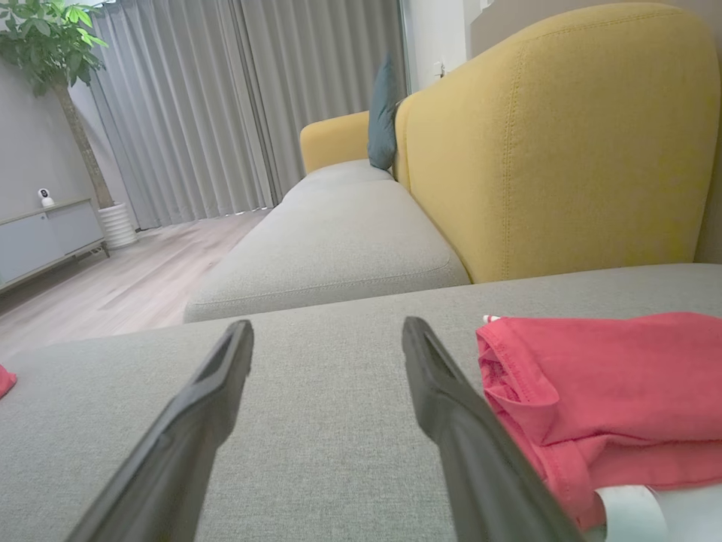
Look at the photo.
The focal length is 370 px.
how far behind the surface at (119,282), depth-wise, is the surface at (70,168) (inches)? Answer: 34.6
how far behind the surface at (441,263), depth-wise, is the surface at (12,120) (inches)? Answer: 71.2
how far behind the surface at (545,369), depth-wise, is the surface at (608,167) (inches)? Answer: 12.2
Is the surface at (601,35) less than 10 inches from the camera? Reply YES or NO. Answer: NO
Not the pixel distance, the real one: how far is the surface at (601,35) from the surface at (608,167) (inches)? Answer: 6.4
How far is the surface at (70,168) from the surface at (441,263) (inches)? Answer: 142.7
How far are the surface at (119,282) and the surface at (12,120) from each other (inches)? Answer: 65.3
